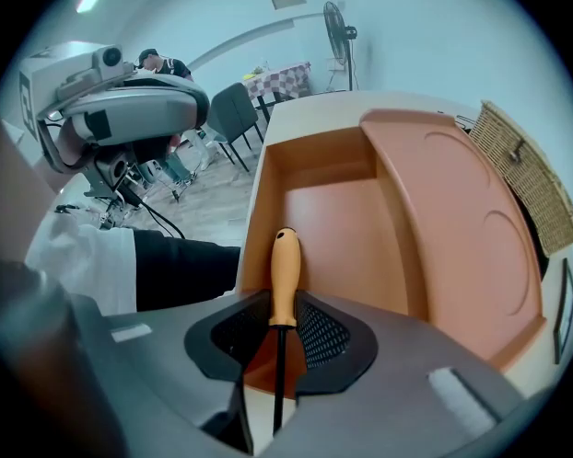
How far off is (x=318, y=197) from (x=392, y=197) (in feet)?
0.28

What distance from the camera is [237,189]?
1.36 m

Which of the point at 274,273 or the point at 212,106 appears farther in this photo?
the point at 212,106

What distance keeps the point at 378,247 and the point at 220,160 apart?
7.057ft

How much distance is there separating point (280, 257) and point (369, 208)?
11.3 cm

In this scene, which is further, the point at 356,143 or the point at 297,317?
the point at 356,143

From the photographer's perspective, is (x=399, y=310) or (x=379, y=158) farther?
(x=379, y=158)

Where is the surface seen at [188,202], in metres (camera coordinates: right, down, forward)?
(-1.275, -0.333, 1.563)

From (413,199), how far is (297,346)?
0.509 feet

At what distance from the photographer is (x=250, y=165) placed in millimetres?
1478

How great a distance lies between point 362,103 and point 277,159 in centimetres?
32.2

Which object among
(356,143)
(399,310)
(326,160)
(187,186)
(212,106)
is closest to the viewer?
(399,310)

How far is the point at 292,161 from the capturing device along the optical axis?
17.8 cm

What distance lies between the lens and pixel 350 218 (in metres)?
0.15

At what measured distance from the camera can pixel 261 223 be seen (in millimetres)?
133

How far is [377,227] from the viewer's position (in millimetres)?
132

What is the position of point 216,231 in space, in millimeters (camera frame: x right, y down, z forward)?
(-652, 25, 1222)

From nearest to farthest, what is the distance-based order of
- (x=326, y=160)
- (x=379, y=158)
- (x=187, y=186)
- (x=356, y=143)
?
(x=379, y=158) < (x=356, y=143) < (x=326, y=160) < (x=187, y=186)

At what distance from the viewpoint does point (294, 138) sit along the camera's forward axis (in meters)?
0.15

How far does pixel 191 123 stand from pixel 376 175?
0.634ft

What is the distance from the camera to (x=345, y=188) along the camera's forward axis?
0.529ft

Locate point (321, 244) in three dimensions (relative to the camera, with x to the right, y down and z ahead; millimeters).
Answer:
(37, 16, 146)

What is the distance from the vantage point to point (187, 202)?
1572 millimetres
